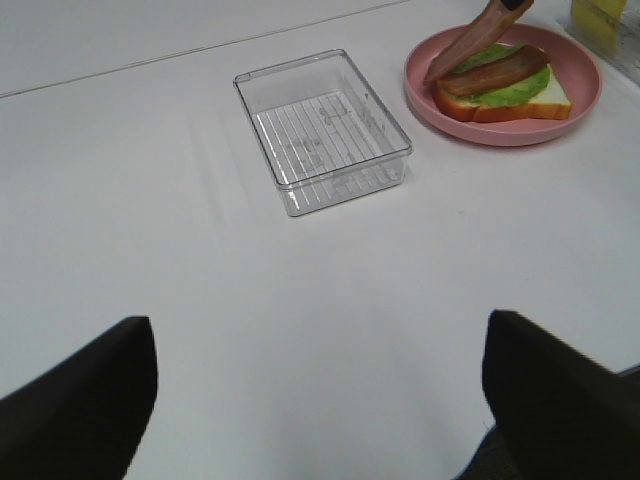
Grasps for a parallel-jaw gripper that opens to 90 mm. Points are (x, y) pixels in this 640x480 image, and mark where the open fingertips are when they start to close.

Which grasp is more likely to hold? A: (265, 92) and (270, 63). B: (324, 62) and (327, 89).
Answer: B

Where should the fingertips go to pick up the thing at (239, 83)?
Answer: [[242, 144], [269, 139]]

